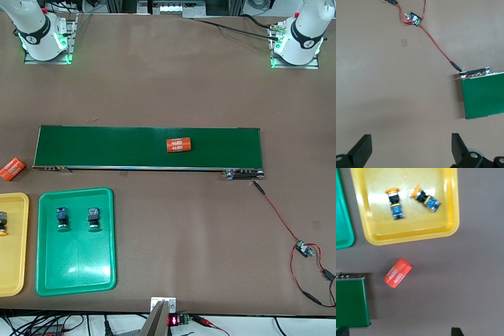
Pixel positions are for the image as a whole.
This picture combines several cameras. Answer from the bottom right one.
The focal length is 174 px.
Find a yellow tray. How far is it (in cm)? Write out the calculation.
Position in the image: (403, 234)
Endpoints: (357, 203), (458, 198)
Size in pixels = √((458 - 357)² + (203 - 198)²) = 101 px
Physical size ≈ 27.0 cm
Distance from the camera = focal length · physical size / size in pixels = 174 · 27.0 / 101 = 46.5 cm
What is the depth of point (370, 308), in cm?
57.6
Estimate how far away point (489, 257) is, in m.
0.54
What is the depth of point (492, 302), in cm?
59.1
